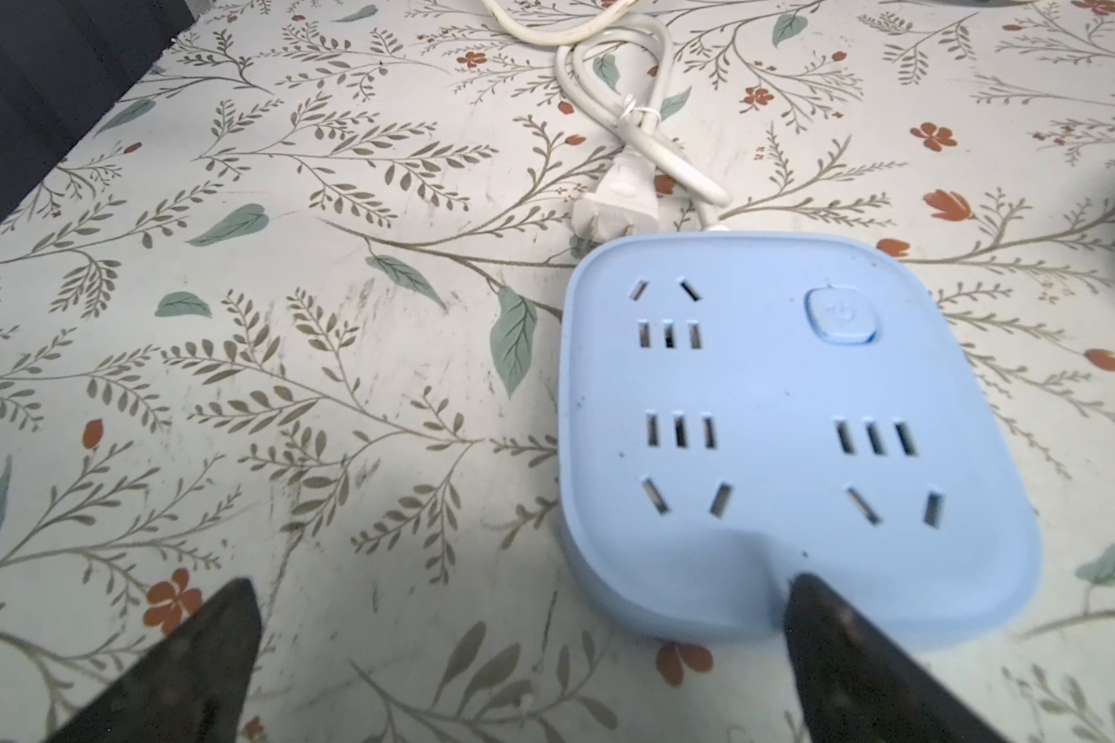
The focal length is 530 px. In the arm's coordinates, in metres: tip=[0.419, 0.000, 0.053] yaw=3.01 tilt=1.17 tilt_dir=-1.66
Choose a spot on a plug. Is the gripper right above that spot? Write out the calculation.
Plug: pixel (617, 212)
Going straight down, the gripper lands at: (532, 652)
Offset right in the image ~ 0.035 m
Offset up in the image ~ 0.126 m
Image right, in the arm's axes = (cos(yaw), sin(yaw)) = (cos(3.01), sin(3.01)) = (-0.991, 0.131)
Image up, in the arm's axes = (-sin(yaw), cos(yaw)) = (-0.131, -0.991)
Move = offset right * image right + offset up * image up = 0.035 * (-0.991, 0.131) + 0.126 * (-0.131, -0.991) = (-0.051, -0.120) m
Target = tip + move = (0.419, 0.000) + (-0.051, -0.120) = (0.368, -0.120) m
Length of the move = sqrt((-0.051)**2 + (-0.120)**2) = 0.130 m
Lined up (within 0.02 m)? 0.130 >= 0.02, so no
